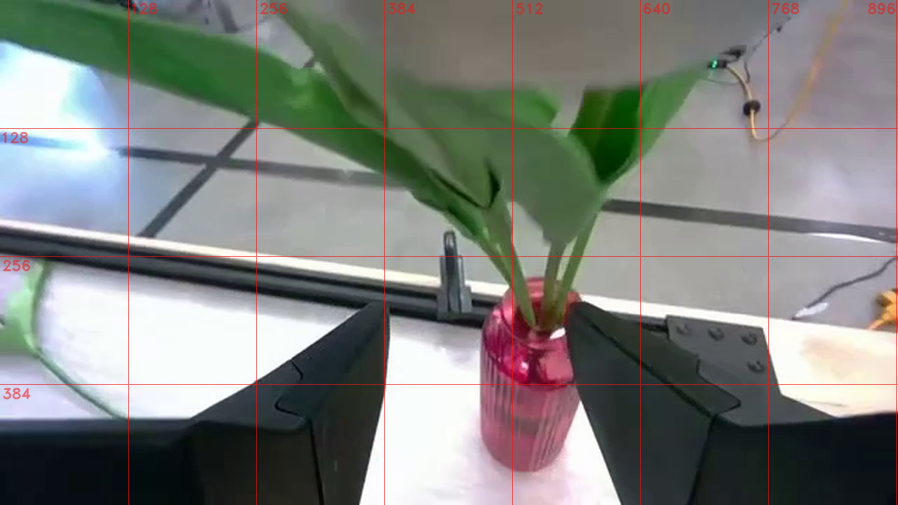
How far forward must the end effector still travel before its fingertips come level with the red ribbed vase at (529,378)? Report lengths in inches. 2.4
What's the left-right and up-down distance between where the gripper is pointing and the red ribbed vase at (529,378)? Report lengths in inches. 0.9 to the right and 2.4 down
